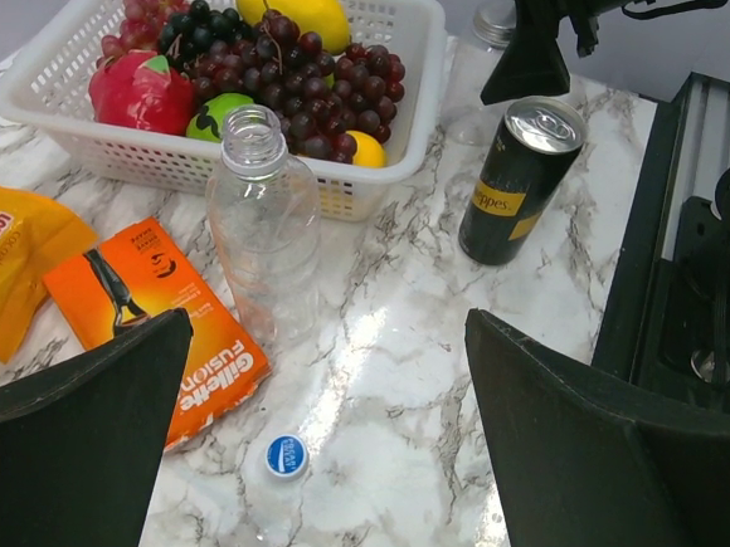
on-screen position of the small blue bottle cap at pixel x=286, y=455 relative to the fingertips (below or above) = Below.
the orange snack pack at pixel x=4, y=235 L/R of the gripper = Left.
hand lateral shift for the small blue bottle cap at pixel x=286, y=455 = Left by 1.4 inches.
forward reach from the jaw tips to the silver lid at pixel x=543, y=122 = 8.0 inches.
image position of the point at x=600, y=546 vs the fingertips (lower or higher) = Lower.
